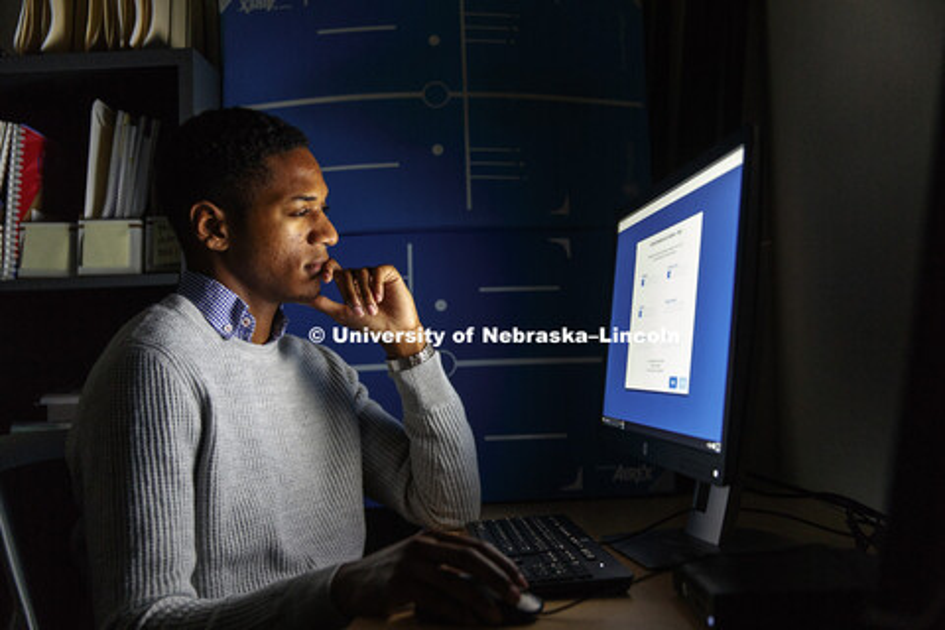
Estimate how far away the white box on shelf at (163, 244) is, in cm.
139.2
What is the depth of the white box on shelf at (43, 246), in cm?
139.8
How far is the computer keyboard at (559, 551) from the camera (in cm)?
80.2
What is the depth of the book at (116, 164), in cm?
141.2
